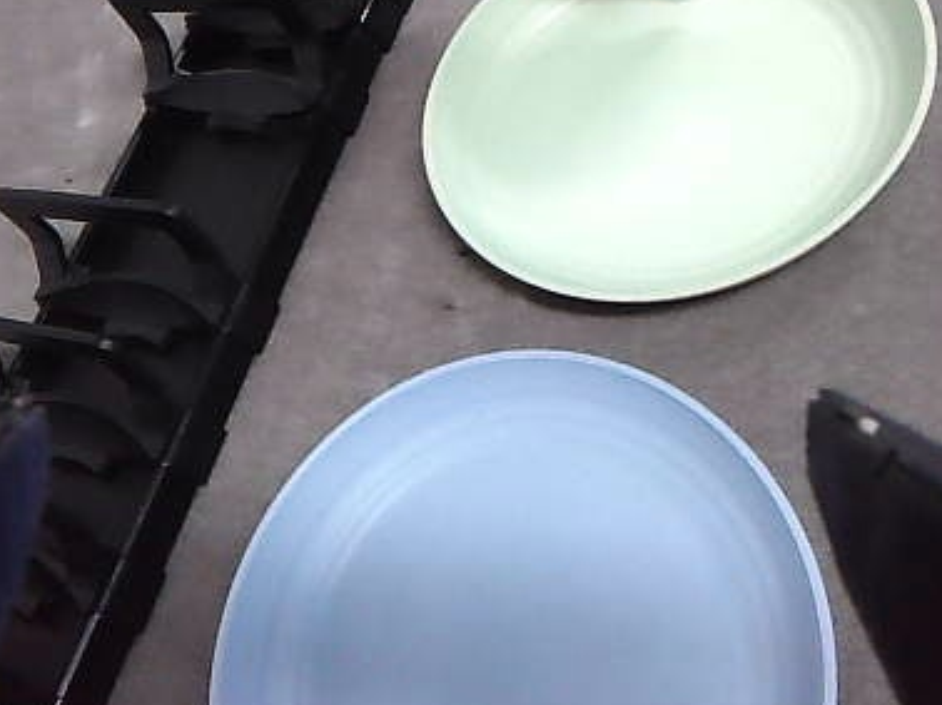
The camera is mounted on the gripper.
Operator: Is the green plate at (641, 135) beyond where the jaws end up after a 70 cm advance along their pointing direction? Reply YES or NO.
Robot: NO
Operator: Depth to the blue plate at (537, 584), please.
Robot: 37.5 cm
Operator: To point the jaws dead-on at the blue plate at (537, 584), how much should they move horizontally and vertically in the gripper's own frame?
Robot: right 3.5 cm / down 17.7 cm
Operator: Give me the side offset to the green plate at (641, 135), measured from the fingertips.
Robot: right 8.5 cm
